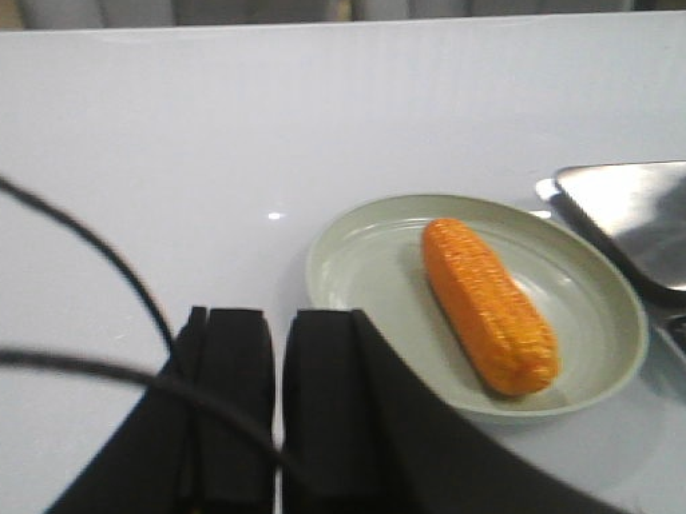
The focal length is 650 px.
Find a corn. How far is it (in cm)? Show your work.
Position in the image: (507, 339)
Edges: (454, 329), (516, 284)
Size in the image = √((516 - 454)² + (329 - 284)²) = 77 px
Physical size ≈ 4.3 cm
Depth = focal length × physical size / size in the image = 650 × 4.3 / 77 = 36.3 cm
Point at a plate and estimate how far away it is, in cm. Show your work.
Position in the image: (364, 263)
Edges: (359, 207), (613, 392)
Size in the image = √((613 - 359)² + (392 - 207)²) = 314 px
Physical size ≈ 19.9 cm
Depth = focal length × physical size / size in the image = 650 × 19.9 / 314 = 41.2 cm
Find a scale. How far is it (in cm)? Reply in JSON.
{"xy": [641, 212], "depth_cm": 45.5}
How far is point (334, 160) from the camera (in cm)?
58.8
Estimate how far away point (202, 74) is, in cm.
75.4
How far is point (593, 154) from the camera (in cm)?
60.0
